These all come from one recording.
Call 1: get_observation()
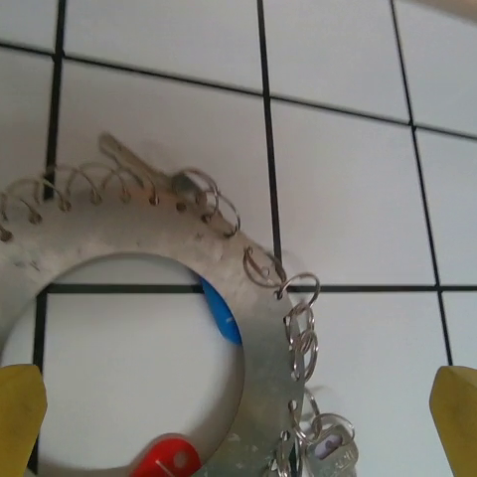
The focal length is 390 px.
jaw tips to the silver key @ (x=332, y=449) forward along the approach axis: 0.04 m
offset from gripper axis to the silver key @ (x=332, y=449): right 0.04 m / down 0.09 m
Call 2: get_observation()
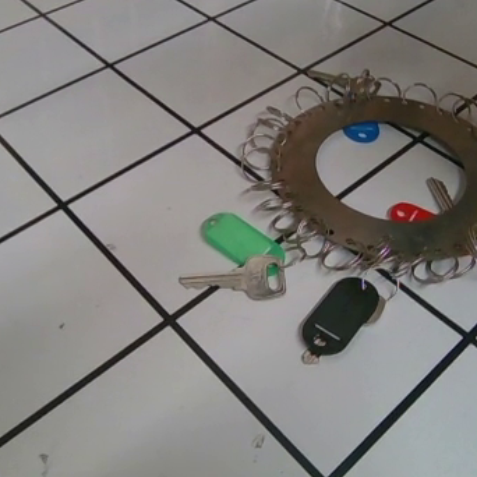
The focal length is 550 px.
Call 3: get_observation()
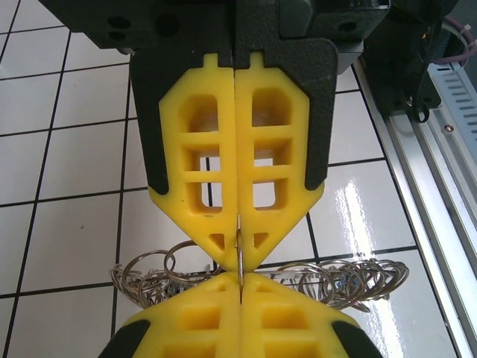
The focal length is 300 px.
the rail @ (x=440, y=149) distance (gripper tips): 0.33 m
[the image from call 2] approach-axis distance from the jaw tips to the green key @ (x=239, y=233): 0.19 m
